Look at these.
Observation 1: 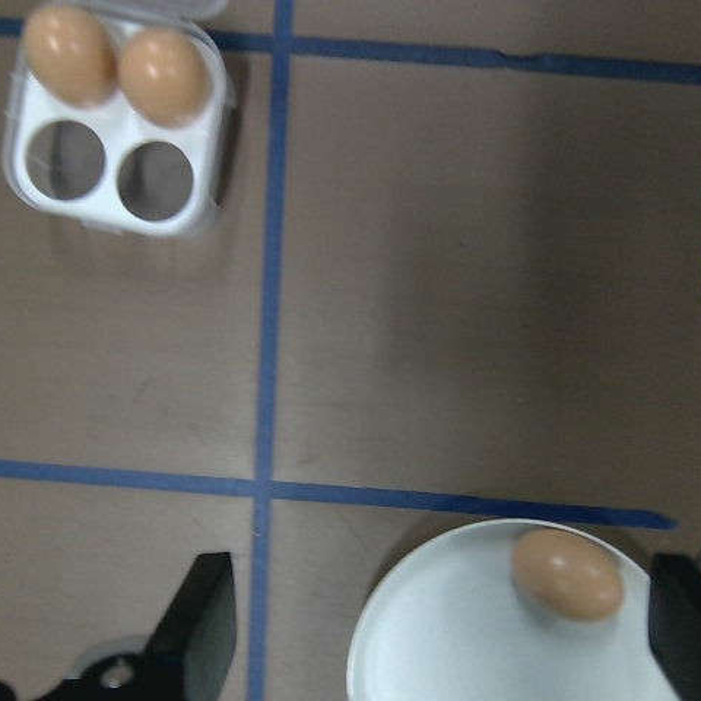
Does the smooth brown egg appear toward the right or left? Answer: Right
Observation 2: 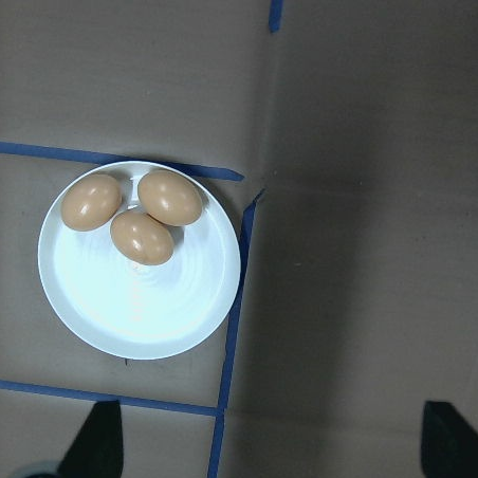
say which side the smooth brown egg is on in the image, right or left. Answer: Left
